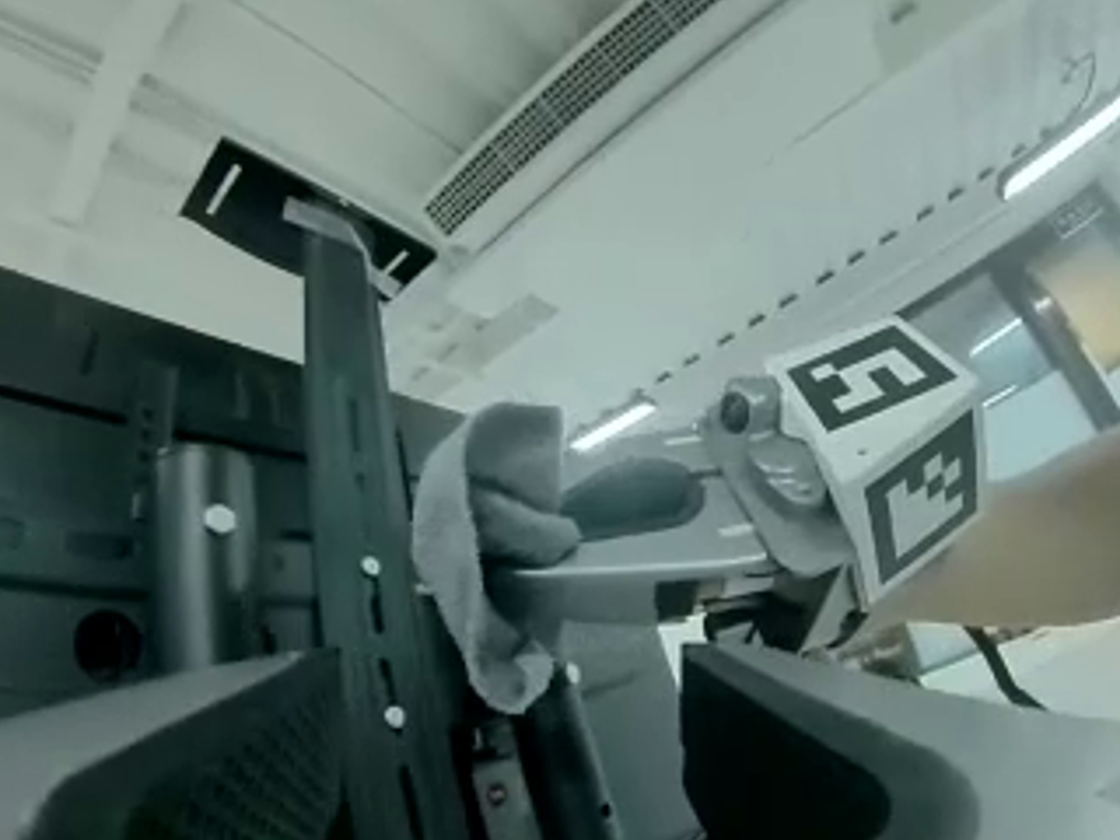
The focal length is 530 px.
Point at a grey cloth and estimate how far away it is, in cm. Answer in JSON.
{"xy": [488, 505], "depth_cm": 18.1}
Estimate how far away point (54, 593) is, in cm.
18.1
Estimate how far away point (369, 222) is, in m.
0.513
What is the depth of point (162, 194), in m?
1.449
